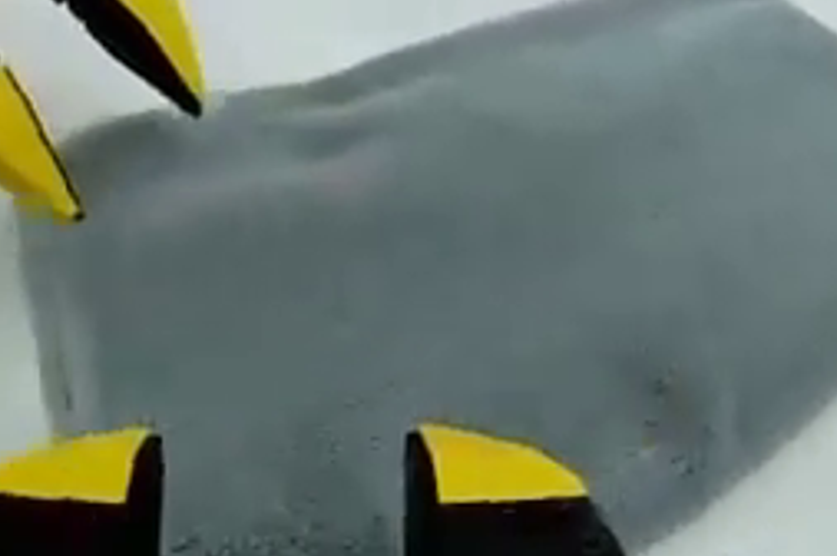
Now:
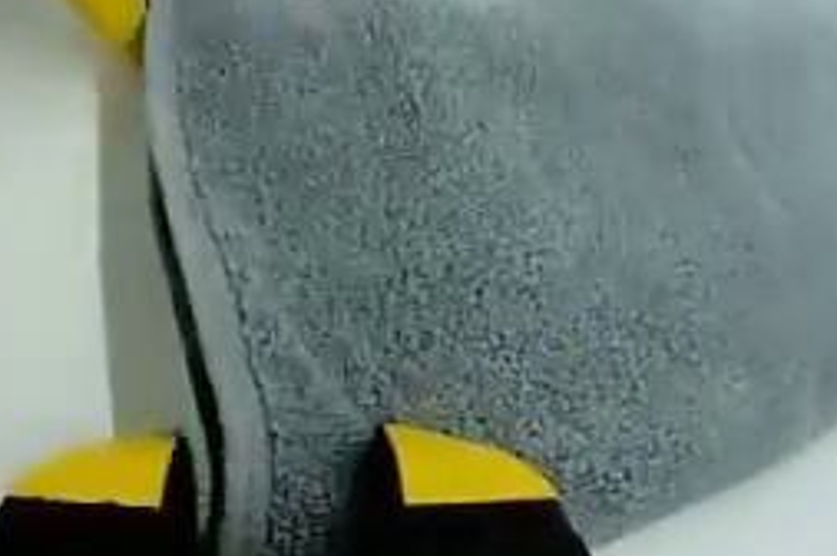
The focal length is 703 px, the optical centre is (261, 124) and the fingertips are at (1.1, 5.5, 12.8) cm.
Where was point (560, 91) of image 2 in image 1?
[432, 223]
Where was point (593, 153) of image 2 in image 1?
[476, 273]
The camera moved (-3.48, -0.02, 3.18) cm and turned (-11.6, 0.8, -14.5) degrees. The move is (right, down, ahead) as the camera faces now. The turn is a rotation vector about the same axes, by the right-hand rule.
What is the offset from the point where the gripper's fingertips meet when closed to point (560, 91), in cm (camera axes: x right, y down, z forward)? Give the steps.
Match in image 1: (432, 223)
Lens distortion: too large to triangulate
Estimated depth ~ 17.8 cm
Right of the camera ~ 8.1 cm
Down from the camera ~ -0.9 cm
From the fingertips = (right, down, depth) - fingertips = (8.1, -0.9, 17.8) - (1.1, 5.5, 12.8) = (7.0, -6.4, 5.0) cm
Is that point where the fingertips would close? no
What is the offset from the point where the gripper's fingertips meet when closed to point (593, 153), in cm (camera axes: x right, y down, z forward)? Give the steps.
Match in image 1: (476, 273)
Lens distortion: too large to triangulate
Estimated depth ~ 16.7 cm
Right of the camera ~ 8.6 cm
Down from the camera ~ 0.8 cm
From the fingertips = (right, down, depth) - fingertips = (8.6, 0.8, 16.7) - (1.1, 5.5, 12.8) = (7.5, -4.7, 3.9) cm
Is that point where the fingertips would close? no
